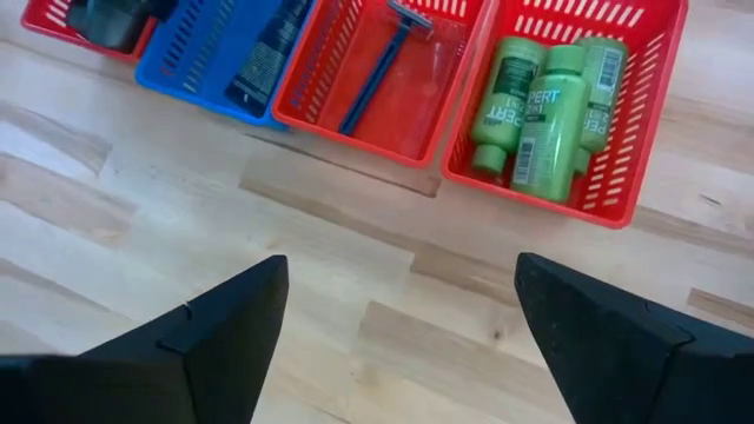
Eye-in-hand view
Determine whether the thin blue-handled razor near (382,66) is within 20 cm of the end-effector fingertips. No
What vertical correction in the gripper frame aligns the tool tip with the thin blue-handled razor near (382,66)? 5.6 cm up
